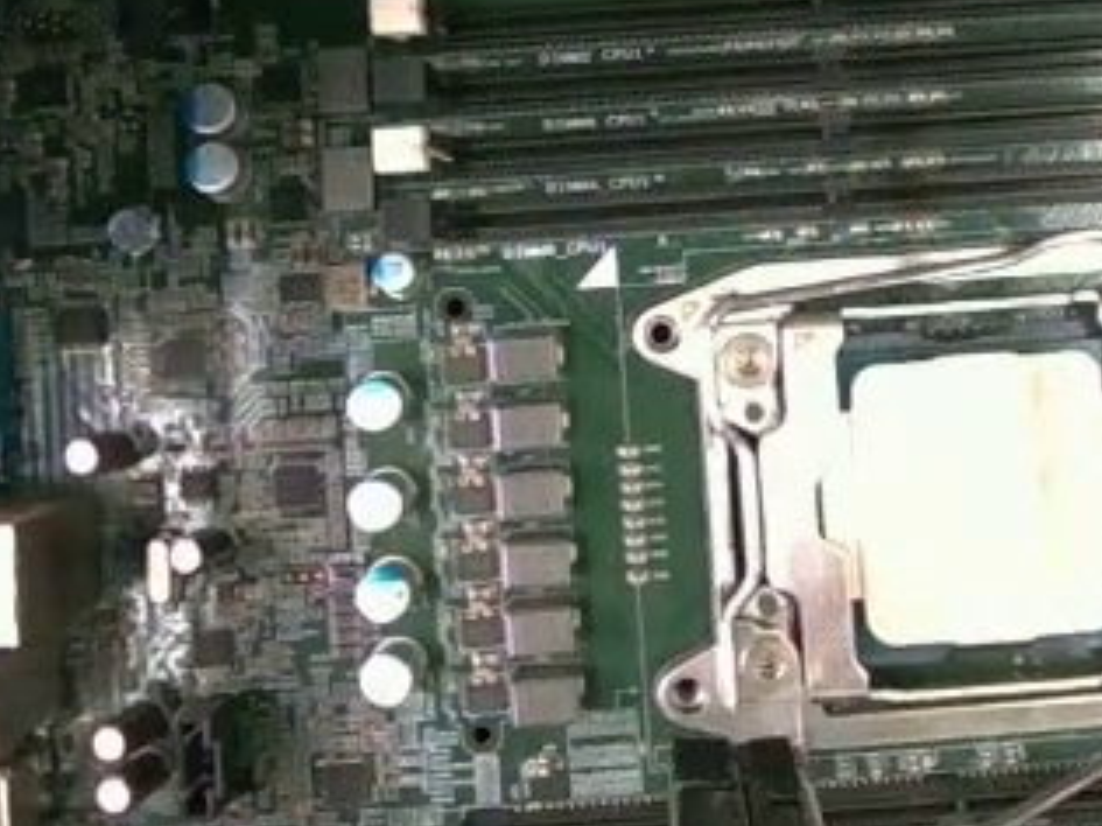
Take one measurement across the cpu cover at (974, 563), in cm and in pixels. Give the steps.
Real size: about 7.5 cm
Opposite edges: (949, 252), (988, 734)
Size in pixels = sqrt((988 - 949)^2 + (734 - 252)^2) = 484 px
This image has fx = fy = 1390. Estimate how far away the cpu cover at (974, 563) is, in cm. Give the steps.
Distance from the camera = focal length * real size / size in pixels = 1390 * 7.5 / 484 = 21.5 cm
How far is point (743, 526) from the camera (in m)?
0.212
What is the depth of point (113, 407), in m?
0.215
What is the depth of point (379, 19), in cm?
20.0
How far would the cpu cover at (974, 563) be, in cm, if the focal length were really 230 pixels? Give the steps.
Distance from the camera = focal length * real size / size in pixels = 230 * 7.5 / 484 = 3.6 cm
